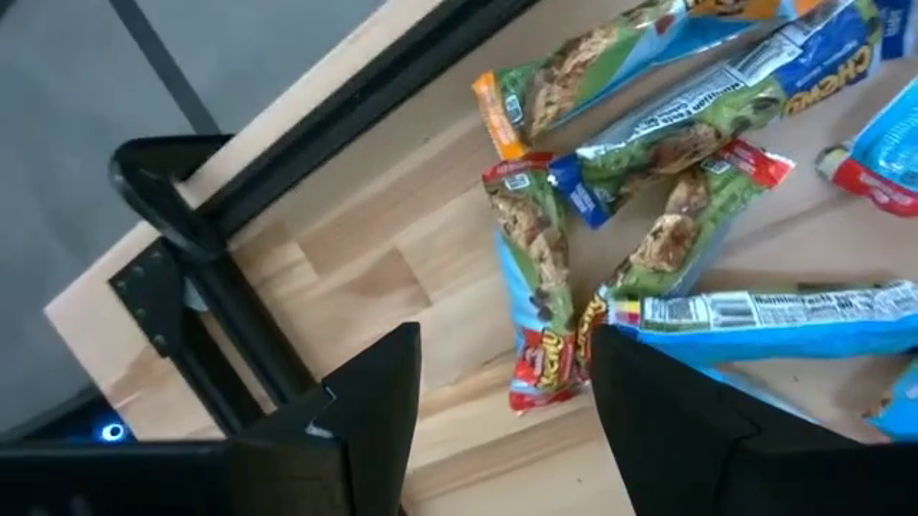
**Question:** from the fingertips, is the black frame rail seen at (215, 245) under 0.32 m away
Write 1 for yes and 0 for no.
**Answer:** 1

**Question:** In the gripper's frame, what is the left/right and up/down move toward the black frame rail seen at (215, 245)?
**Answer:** Move the gripper 0.154 m to the left and 0.027 m down.

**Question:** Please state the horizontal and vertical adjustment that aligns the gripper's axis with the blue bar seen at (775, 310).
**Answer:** In the gripper's frame, pointing the fingers straight at the blue bar seen at (775, 310) calls for a shift of 0.115 m to the right and 0.026 m down.

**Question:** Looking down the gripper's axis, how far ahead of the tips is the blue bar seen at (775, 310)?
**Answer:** Looks like 0.072 m.

